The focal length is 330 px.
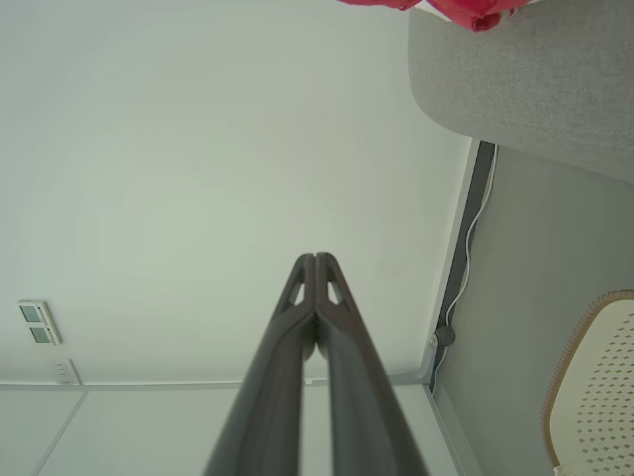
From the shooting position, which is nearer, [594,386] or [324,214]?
[594,386]

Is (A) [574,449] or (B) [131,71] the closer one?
(A) [574,449]

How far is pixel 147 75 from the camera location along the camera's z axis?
0.634 metres

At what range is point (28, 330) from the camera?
874 millimetres

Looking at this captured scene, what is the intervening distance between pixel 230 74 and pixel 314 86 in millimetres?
179

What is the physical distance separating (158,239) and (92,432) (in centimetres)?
57.0

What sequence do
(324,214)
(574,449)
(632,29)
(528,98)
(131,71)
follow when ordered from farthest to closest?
(324,214), (131,71), (574,449), (528,98), (632,29)

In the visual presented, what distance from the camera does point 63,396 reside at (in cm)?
89.7

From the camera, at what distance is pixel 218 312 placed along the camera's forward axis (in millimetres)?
944

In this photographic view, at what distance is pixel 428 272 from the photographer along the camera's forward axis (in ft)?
3.306

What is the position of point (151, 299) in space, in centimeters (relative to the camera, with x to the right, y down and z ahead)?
(-46.3, 17.4, 88.8)

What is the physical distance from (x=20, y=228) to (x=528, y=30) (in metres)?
0.993

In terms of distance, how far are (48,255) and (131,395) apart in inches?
18.84

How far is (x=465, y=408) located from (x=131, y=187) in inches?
40.91

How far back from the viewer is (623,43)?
0.139 m

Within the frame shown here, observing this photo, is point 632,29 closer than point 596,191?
Yes

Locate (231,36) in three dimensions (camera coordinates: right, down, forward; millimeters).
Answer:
(-171, -406, 635)

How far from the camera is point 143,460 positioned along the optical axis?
2.633 ft

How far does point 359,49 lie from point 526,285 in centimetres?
59.2

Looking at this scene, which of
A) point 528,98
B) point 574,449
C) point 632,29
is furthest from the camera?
point 574,449

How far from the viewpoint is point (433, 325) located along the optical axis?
1032 millimetres

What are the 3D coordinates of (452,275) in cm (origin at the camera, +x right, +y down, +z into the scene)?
(38.0, 10.5, 91.8)

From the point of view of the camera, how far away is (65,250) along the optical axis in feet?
2.538
